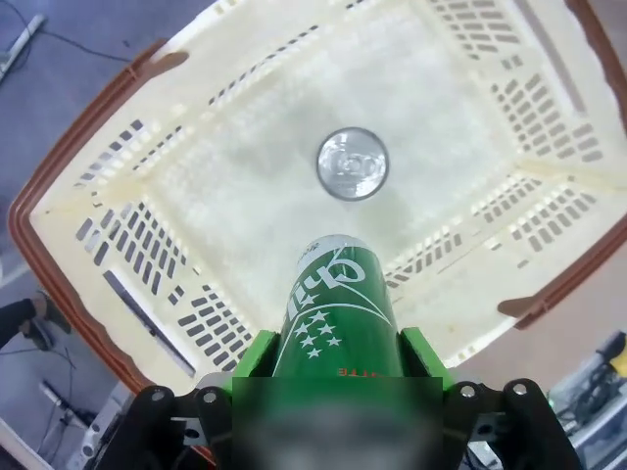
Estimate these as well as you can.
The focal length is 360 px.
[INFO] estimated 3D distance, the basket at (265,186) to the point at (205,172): 2.6in
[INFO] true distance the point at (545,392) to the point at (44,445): 106.3in
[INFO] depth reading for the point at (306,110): 13.5in
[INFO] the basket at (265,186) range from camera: 14.3in
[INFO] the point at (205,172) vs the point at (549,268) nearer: The point at (549,268)
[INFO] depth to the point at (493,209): 12.7in
